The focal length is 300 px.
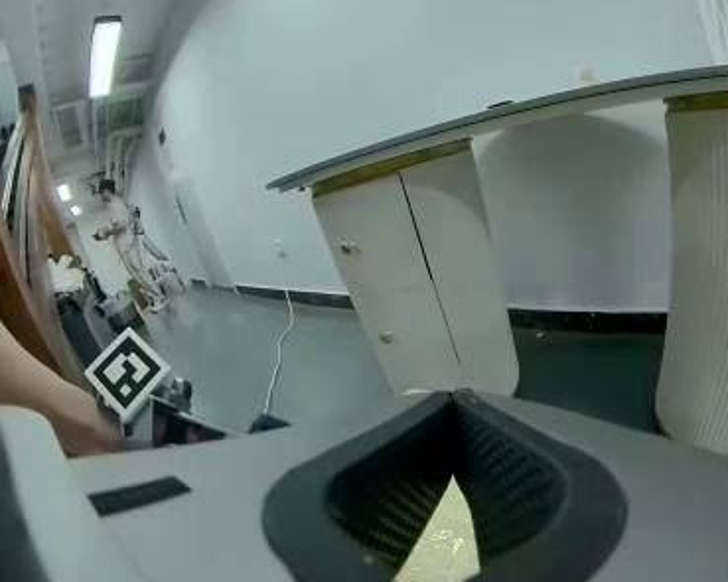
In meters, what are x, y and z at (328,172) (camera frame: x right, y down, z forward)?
(-0.064, -0.190, 0.476)

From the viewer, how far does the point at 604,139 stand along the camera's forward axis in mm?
559

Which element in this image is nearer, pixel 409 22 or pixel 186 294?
pixel 409 22

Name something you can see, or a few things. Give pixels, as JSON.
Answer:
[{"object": "seat", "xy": [440, 577]}]

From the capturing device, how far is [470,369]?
2.270 feet

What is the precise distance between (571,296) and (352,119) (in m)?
1.09

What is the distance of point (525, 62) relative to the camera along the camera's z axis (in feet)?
1.97

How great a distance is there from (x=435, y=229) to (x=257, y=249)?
1986 mm

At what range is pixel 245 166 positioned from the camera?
6.177 feet

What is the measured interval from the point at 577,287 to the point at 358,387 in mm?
911

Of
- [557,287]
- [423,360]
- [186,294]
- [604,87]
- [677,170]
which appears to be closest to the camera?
[604,87]

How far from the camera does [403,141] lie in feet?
1.27

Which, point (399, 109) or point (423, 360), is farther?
point (399, 109)

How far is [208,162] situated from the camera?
7.528ft

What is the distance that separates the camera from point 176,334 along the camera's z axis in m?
2.73

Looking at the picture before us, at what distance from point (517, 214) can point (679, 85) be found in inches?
28.09

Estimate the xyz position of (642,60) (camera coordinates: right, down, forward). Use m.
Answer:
(0.651, -0.566, 0.393)

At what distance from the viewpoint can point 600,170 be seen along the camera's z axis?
1.988ft
